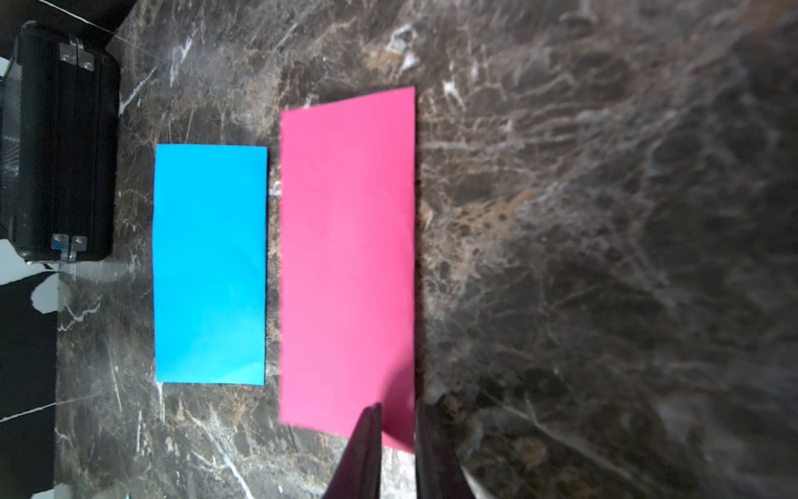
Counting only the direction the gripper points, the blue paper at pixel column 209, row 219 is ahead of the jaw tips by 0.080 meters.
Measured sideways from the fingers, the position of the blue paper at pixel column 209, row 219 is 0.102 meters left.
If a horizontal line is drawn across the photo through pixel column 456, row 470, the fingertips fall above it.
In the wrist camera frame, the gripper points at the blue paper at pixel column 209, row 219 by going up.
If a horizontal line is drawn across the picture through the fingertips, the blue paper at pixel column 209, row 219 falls above it.
